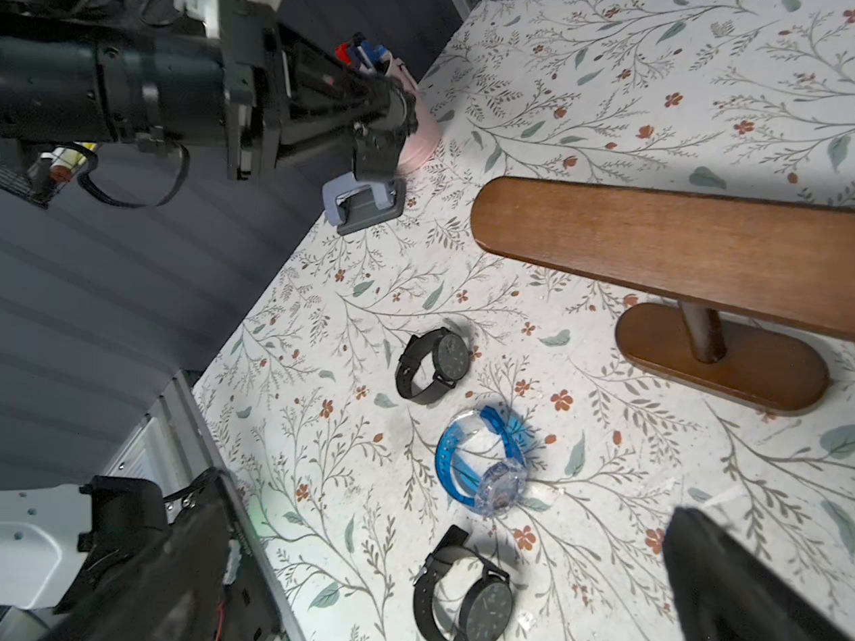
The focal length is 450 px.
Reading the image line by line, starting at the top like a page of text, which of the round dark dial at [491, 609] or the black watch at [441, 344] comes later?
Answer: The round dark dial.
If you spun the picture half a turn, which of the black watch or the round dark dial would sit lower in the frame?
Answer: The black watch.
